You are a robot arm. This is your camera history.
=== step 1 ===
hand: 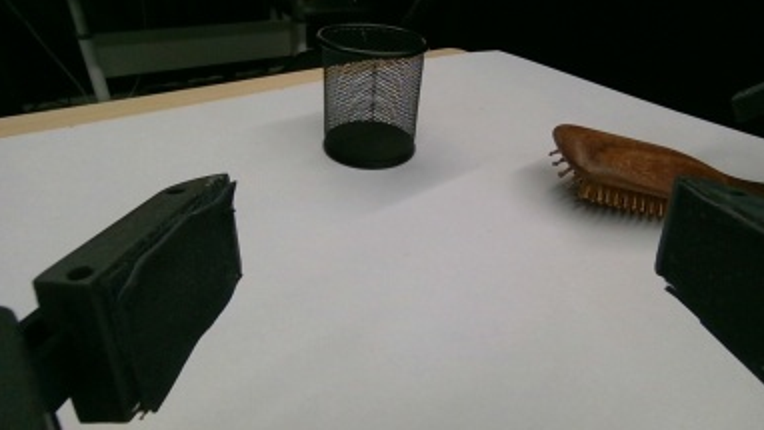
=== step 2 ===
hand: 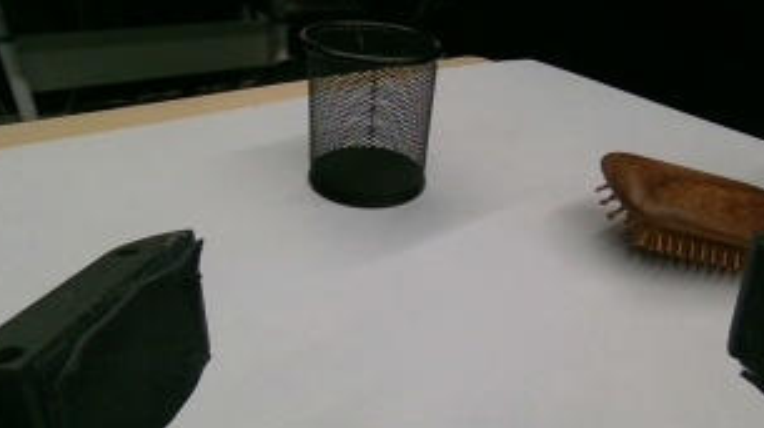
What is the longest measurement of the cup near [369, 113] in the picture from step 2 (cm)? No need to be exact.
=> 13 cm
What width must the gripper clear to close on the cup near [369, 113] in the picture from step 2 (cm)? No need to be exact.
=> 8 cm
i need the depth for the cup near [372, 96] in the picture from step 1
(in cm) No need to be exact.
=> 33 cm
